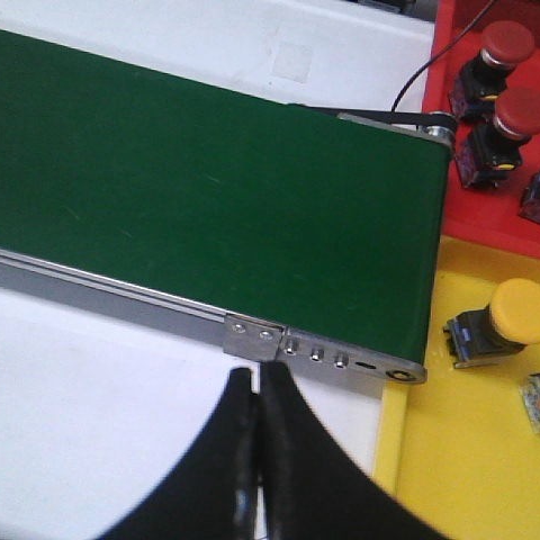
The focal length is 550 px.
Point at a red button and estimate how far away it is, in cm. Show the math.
Position in the image: (509, 42)
Edges: (482, 42), (533, 42)
Size in pixels = 533 - 482 = 51 px
Actual size ~ 3.6 cm
Depth = focal length * actual size / size in pixels = 550 * 3.6 / 51 = 38.8 cm
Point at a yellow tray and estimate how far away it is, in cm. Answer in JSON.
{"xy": [464, 460], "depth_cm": 34.4}
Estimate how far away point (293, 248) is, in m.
0.321
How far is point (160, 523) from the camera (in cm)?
6.3
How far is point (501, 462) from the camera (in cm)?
34.5
